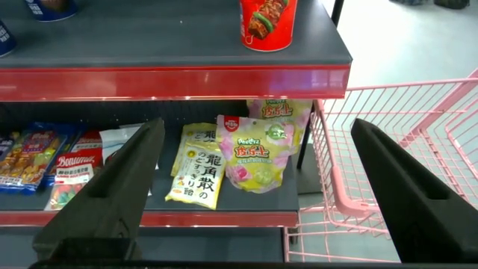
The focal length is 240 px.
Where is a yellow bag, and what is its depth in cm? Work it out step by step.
Pixel: (202, 168)
Edge pixels: (190, 203), (204, 142)
Apparent size = sqrt((204 - 190)**2 + (203 - 142)**2) = 63 px
Real size ~ 18.0 cm
Distance from the camera = focal length * real size / apparent size = 240 * 18.0 / 63 = 68.6 cm
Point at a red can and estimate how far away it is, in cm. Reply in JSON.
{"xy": [268, 22], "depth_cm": 27.0}
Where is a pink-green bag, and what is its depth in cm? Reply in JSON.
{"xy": [253, 149], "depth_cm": 56.0}
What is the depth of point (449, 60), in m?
1.911
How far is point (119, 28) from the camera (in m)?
0.352
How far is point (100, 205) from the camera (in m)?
0.073
